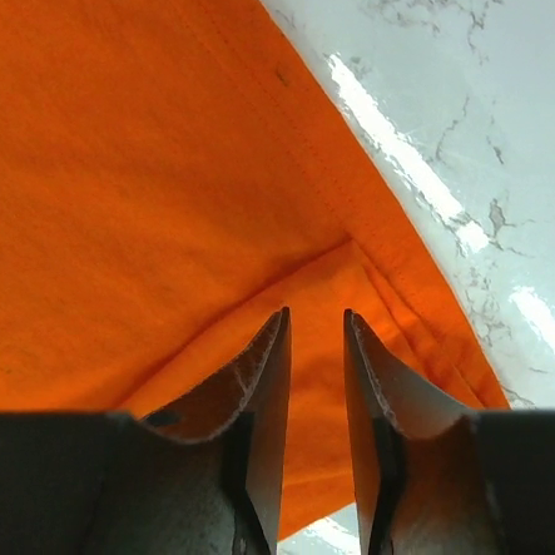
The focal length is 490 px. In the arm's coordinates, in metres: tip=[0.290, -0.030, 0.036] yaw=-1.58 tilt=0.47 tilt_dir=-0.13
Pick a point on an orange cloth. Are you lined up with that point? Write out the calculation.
Orange cloth: at (147, 179)
Spot straight below the gripper: (312, 291)
Gap right in the image ≈ -0.051 m
Gap up in the image ≈ 0.041 m
Image right, in the arm's axes = (cos(yaw), sin(yaw)) = (cos(-1.58), sin(-1.58)) = (-0.009, -1.000)
Image up, in the arm's axes = (-sin(yaw), cos(yaw)) = (1.000, -0.009)
Move = gap right × image right + gap up × image up = -0.051 × (-0.009, -1.000) + 0.041 × (1.000, -0.009) = (0.041, 0.051) m
New position = tip + move = (0.290, -0.030) + (0.041, 0.051) = (0.331, 0.021) m
Length of the move = √(0.041² + 0.051²) = 0.065 m
Lined up (within 0.02 m)? 0.065 ≥ 0.02, so no
